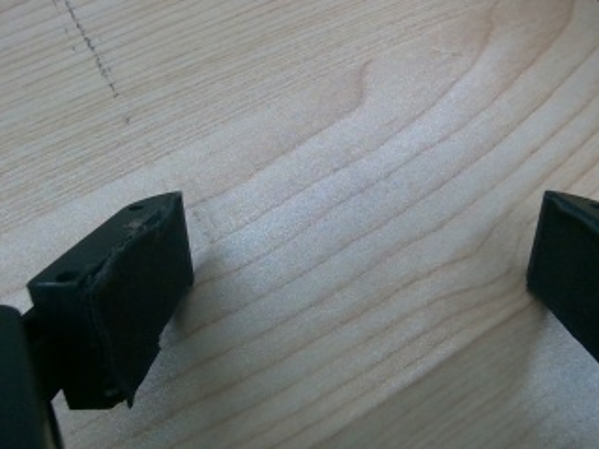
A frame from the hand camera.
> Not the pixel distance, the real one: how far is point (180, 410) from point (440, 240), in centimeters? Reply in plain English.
The segment joining point (180, 410) and point (440, 240) has a length of 7.2 centimeters.
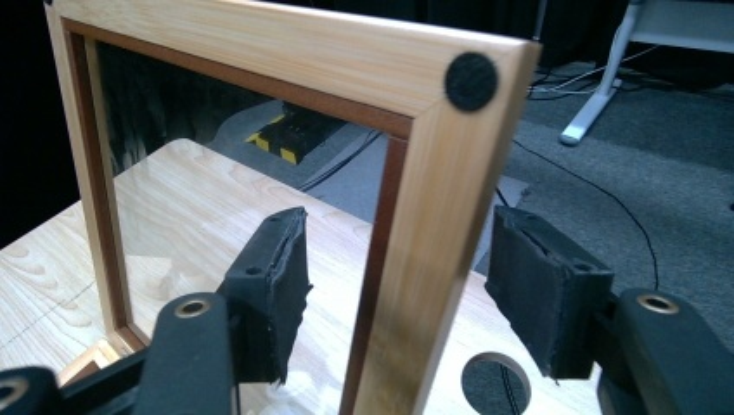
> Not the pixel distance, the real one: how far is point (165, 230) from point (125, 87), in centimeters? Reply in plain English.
The segment joining point (165, 230) and point (125, 87) has a length of 7.3 centimeters.
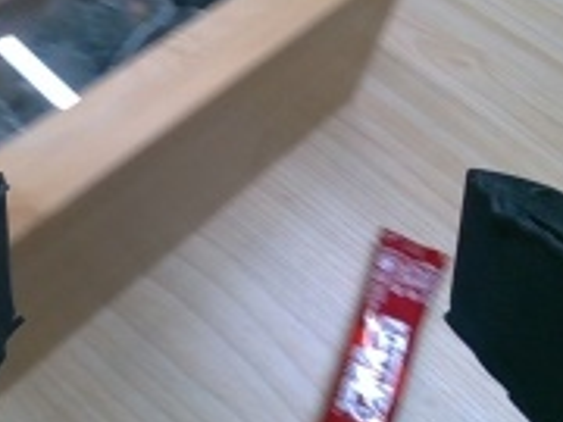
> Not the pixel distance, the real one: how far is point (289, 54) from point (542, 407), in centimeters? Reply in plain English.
The segment joining point (289, 54) and point (542, 407) has a length of 14.9 centimeters.
